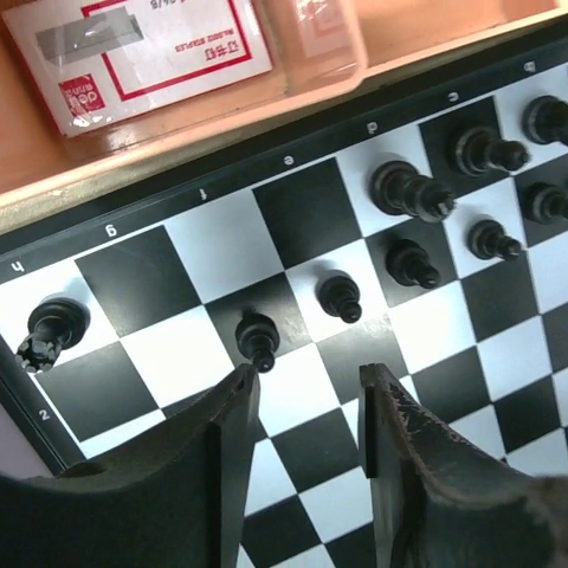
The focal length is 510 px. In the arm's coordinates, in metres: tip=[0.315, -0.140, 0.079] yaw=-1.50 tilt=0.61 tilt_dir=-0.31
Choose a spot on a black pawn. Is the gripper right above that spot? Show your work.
Black pawn: pixel (256, 337)
Where the gripper would land: (290, 323)
Gap right in the picture: about -0.012 m
Gap up in the picture: about -0.004 m
Picture right, in the arm's axes = (cos(yaw), sin(yaw)) = (cos(-1.50), sin(-1.50)) = (0.071, -0.997)
Picture up, in the arm's axes = (-sin(yaw), cos(yaw)) = (0.997, 0.071)
Move = gap right * picture right + gap up * picture up = -0.012 * (0.071, -0.997) + (-0.004) * (0.997, 0.071) = (-0.005, 0.012) m
Goal = tip + move = (0.315, -0.140) + (-0.005, 0.012) = (0.310, -0.128) m
Distance to move = sqrt((-0.005)^2 + 0.012^2) = 0.013 m
Lined up (within 0.02 m)? 0.013 < 0.02, so yes
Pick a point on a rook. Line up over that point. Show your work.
Rook: pixel (56, 326)
Where the gripper would land: (290, 323)
Gap right in the picture: about -0.077 m
Gap up in the picture: about 0.008 m
Picture right, in the arm's axes = (cos(yaw), sin(yaw)) = (cos(-1.50), sin(-1.50)) = (0.071, -0.997)
Picture up, in the arm's axes = (-sin(yaw), cos(yaw)) = (0.997, 0.071)
Move = gap right * picture right + gap up * picture up = -0.077 * (0.071, -0.997) + 0.008 * (0.997, 0.071) = (0.003, 0.077) m
Goal = tip + move = (0.315, -0.140) + (0.003, 0.077) = (0.318, -0.063) m
Distance to move = sqrt(0.003^2 + 0.077^2) = 0.077 m
Lined up before the move (within 0.02 m)? 0.077 >= 0.02, so no
